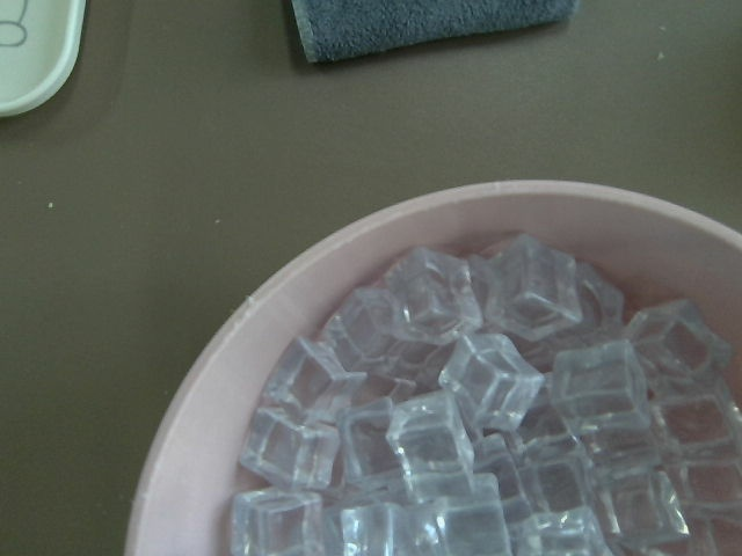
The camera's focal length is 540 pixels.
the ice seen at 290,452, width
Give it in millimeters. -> 29 mm
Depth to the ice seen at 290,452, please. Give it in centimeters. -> 17.5 cm
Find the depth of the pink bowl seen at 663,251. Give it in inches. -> 5.7 in
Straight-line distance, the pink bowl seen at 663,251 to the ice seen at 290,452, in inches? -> 5.0 in
